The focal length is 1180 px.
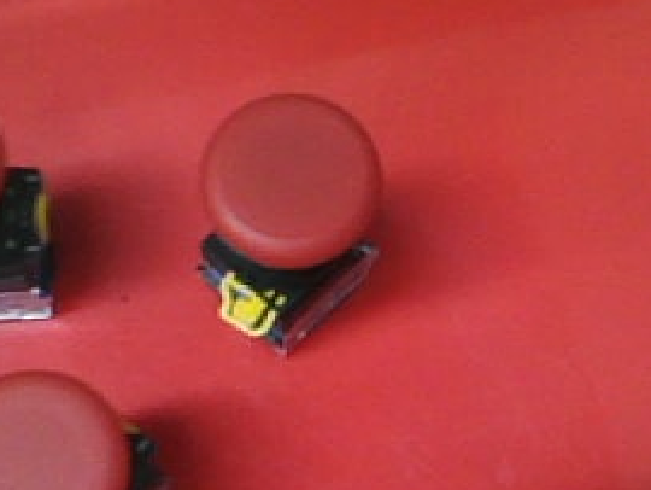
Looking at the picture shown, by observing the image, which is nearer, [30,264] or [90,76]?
[30,264]

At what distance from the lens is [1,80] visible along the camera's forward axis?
13.30 inches

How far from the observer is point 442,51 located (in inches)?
13.61

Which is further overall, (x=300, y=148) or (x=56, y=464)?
(x=300, y=148)

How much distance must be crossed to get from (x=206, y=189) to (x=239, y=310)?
0.039 metres

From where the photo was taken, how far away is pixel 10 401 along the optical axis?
0.226 meters

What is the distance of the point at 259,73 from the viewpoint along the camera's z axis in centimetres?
34.2

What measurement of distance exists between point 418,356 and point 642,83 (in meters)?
0.103

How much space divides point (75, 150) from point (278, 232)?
0.109 metres

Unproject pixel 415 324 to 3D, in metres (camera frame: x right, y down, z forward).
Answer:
(0.024, 0.021, 0.314)

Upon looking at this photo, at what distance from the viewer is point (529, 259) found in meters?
0.322

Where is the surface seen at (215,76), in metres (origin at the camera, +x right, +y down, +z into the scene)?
(-0.032, -0.048, 0.341)

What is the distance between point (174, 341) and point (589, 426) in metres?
0.110

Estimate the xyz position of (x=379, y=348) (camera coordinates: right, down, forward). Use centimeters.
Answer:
(1.4, 2.7, 31.1)

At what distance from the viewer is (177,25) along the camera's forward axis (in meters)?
0.347

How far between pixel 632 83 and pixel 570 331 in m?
0.077

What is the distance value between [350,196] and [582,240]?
0.331 feet

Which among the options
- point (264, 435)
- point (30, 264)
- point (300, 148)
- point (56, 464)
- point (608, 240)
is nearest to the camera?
point (56, 464)

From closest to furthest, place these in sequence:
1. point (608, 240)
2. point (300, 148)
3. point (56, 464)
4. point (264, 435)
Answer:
point (56, 464) < point (300, 148) < point (264, 435) < point (608, 240)

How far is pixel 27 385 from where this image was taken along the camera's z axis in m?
0.228

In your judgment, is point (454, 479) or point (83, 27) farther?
point (83, 27)

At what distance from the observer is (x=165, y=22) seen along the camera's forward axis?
0.347m

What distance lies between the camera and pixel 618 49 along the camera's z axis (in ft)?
1.137
